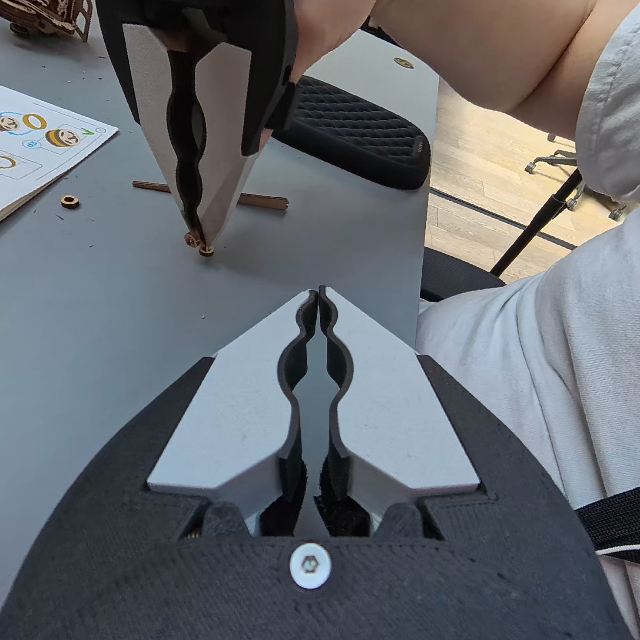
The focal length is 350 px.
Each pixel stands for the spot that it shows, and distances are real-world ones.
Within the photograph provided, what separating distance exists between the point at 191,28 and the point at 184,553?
0.21 metres

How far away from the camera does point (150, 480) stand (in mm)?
66

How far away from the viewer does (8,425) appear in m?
0.14

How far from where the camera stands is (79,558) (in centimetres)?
5.5

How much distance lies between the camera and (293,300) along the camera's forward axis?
0.12 meters

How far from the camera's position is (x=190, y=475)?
0.07m

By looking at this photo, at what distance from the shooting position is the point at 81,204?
0.702 ft

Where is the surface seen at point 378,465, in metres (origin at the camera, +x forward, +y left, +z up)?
(0.068, -0.011, -0.028)

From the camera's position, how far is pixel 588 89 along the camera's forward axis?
246 mm

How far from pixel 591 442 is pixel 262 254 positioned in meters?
0.22

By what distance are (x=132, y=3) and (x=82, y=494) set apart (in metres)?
0.19

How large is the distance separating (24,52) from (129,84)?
220 mm

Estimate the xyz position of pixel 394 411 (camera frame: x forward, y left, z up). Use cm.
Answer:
(7.9, -1.7, -2.1)

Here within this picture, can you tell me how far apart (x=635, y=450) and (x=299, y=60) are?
0.825ft

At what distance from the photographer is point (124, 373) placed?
0.16m

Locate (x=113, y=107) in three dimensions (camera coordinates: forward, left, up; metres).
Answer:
(0.279, 0.164, 0.168)

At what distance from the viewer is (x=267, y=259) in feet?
0.76

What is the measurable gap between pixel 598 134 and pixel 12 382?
15.29 inches
